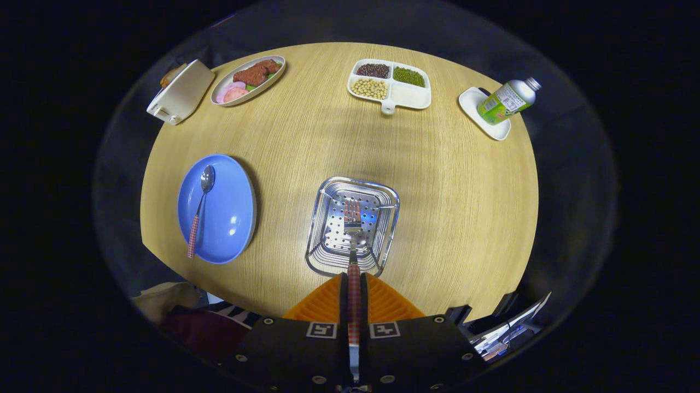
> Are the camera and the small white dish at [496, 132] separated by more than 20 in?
no
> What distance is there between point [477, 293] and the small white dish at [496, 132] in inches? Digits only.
14.3
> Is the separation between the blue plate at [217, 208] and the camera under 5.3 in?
no
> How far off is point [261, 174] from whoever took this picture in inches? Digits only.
9.8
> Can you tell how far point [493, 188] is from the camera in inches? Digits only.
9.9
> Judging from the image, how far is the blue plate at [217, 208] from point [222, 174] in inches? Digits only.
2.6
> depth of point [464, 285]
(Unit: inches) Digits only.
9.4
